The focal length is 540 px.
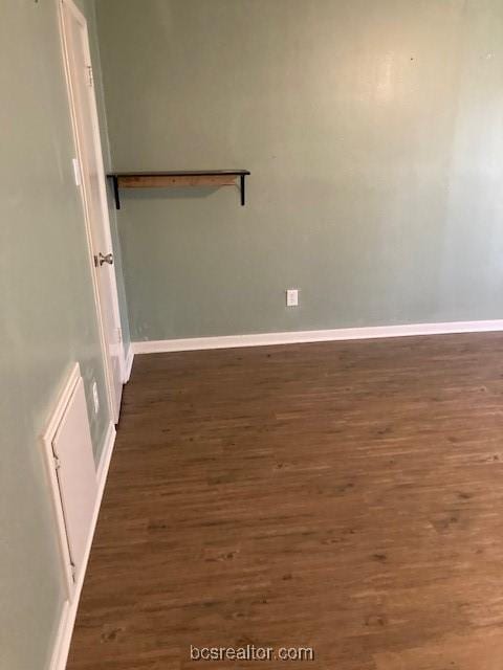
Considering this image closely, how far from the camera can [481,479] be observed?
2.46m

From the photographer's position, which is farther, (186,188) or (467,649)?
(186,188)

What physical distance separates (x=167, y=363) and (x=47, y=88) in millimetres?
2111

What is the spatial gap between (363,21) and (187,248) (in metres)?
1.82

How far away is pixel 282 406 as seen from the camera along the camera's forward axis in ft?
10.2

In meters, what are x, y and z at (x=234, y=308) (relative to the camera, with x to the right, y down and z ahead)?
(-0.12, -0.19, 3.87)

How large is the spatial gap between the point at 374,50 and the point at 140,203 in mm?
1797

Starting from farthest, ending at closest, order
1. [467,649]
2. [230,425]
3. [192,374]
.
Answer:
[192,374] > [230,425] > [467,649]

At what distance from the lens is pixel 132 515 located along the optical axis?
2262 millimetres

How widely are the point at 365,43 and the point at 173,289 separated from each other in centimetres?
202

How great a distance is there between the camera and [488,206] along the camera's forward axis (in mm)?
3891

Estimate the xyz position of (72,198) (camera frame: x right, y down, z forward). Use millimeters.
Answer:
(-715, -547, 2150)

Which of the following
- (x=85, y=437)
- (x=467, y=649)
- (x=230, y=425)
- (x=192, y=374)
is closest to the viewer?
(x=467, y=649)

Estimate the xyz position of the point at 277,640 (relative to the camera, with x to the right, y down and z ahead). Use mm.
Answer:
(81, 969, 1705)

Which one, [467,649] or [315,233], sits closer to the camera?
[467,649]

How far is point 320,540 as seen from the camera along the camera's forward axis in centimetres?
211

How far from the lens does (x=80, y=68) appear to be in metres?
2.48

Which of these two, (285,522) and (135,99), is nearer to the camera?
(285,522)

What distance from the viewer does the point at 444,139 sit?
3697 mm

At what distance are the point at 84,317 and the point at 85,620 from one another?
3.73ft

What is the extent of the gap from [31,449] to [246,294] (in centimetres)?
253

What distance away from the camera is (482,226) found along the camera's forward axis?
394 centimetres

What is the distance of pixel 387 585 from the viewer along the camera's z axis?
1.91 meters
